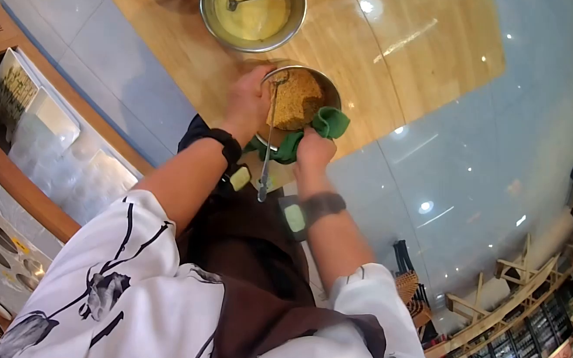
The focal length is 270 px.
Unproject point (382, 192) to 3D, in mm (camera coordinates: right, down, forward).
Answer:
(558, 76, 1482)

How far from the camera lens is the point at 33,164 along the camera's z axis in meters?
0.70

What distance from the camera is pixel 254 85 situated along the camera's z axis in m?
0.38

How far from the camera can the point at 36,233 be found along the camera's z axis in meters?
0.44

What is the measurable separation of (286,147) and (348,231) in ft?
0.60

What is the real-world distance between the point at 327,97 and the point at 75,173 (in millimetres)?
935

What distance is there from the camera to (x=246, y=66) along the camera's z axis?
473mm

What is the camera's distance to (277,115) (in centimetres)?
52.1

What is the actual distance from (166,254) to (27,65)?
1.07m

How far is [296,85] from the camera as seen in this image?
1.653 ft

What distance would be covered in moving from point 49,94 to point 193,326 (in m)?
1.07

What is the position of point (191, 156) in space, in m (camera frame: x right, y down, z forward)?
(-0.115, -0.027, 0.314)

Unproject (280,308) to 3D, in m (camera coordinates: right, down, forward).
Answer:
(-0.002, 0.120, 0.230)

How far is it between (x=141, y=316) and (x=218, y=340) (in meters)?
0.06

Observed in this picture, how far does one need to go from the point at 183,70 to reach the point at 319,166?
1.016ft

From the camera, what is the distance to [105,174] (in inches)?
34.62

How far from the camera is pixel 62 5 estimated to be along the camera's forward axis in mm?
668

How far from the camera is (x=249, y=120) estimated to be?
15.25 inches
